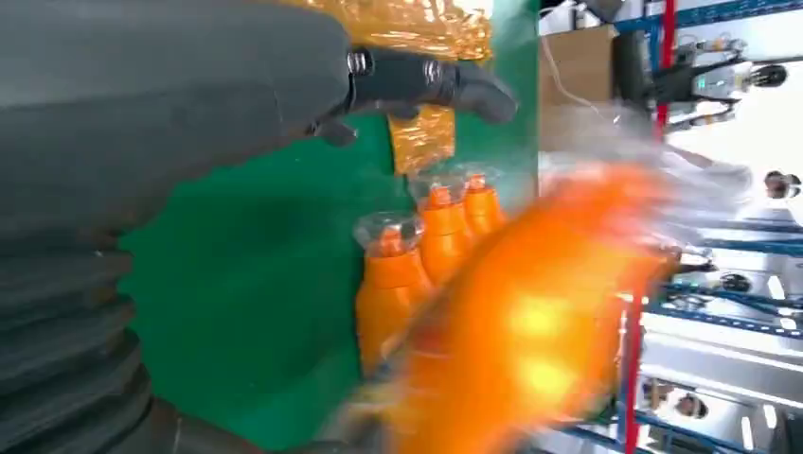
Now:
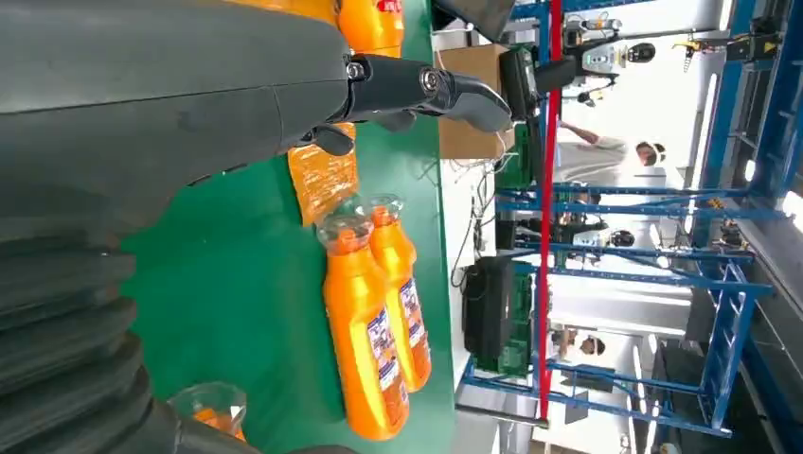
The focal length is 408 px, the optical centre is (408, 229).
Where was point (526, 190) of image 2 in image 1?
hidden
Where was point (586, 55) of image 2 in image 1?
[699, 79]
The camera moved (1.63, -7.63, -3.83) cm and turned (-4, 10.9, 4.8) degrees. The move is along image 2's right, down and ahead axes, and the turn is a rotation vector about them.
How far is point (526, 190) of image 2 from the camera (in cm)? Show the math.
Same point in image 1: hidden, so can't triangulate
Estimated depth: about 245.4 cm
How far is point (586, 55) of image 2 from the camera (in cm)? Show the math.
Same point in image 1: (699, 79)
Lens distortion: small
With the camera's turn undone = (699, 79) rotated by (4, -10.9, -4.8) degrees = (588, 44)
Disparity in y = 44 - 55 = -11 px
Pixels from centre = 44 - 229 = -185 px
Depth = (focal length * move down - pixels from centre * move ahead) / disparity = (408 * (-7.63) - (-185) * (-3.83)) / (-11) = (-3113.04 - 708.55) / (-11) = -3821.59 / (-11) = 347.4 cm
